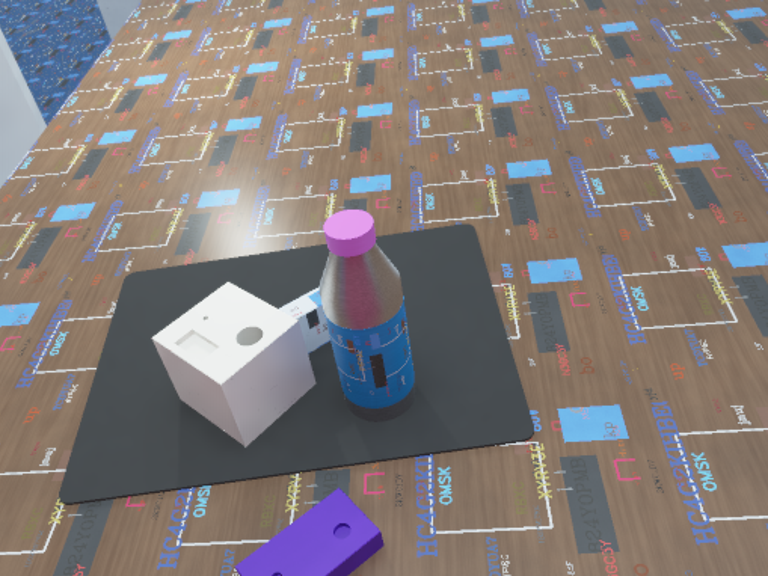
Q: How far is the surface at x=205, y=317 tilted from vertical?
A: 90°.
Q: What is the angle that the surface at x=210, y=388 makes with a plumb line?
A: 1°.
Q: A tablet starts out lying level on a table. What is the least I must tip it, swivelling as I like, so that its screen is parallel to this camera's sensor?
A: 49°.
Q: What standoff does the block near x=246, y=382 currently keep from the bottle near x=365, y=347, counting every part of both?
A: 1in.
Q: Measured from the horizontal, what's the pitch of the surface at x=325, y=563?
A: 1°.
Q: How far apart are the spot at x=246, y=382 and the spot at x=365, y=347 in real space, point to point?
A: 3in.
